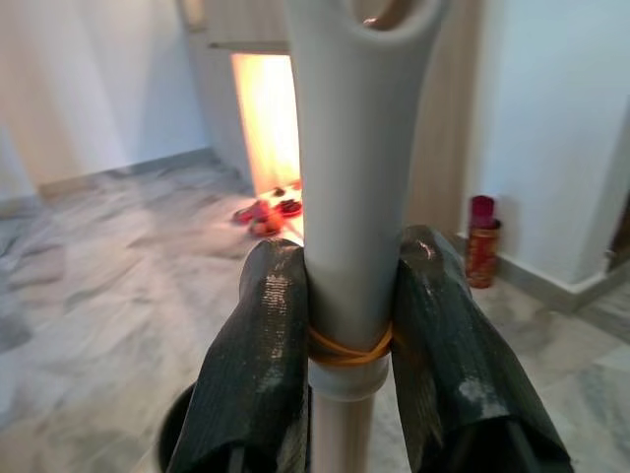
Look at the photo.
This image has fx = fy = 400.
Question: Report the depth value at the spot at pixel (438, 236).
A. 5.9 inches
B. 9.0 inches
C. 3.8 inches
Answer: C. 3.8 inches

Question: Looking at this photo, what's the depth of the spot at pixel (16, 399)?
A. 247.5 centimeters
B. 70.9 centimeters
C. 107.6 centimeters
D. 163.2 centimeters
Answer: C. 107.6 centimeters

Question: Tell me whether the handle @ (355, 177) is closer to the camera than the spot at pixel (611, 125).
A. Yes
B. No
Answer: A. Yes

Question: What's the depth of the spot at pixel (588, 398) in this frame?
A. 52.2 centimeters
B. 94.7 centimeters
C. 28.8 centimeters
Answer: B. 94.7 centimeters

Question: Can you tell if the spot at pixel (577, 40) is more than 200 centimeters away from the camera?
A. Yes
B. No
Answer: B. No

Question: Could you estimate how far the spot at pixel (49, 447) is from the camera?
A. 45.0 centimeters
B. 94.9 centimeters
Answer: B. 94.9 centimeters

